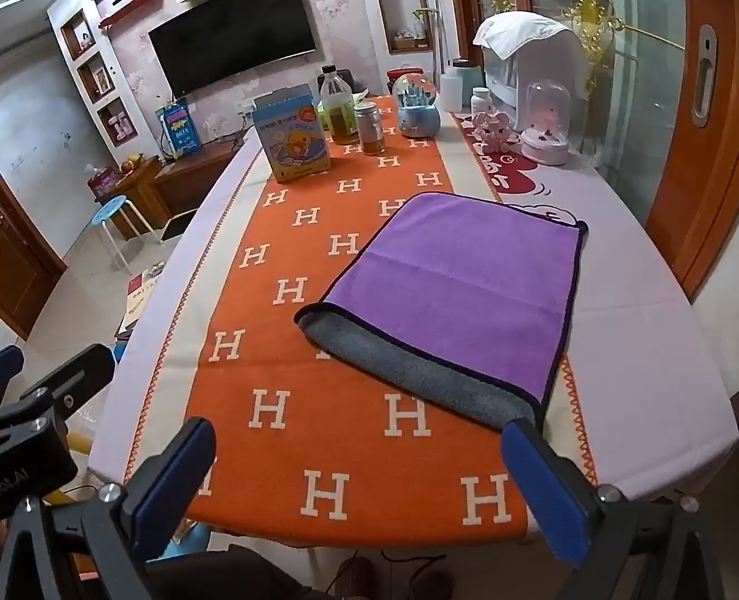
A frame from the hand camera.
Estimate the camera's range to the surface at column 160, row 418. Give it in millimetres. A rough figure will do. Just the number.
358
Depth comparison between the surface at column 226, row 143 and the surface at column 91, row 462: which is farther?
surface at column 226, row 143
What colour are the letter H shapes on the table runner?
Cream or off-white.
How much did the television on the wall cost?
Can't tell from the photo.
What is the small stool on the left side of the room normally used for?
It is normally used for sitting on.
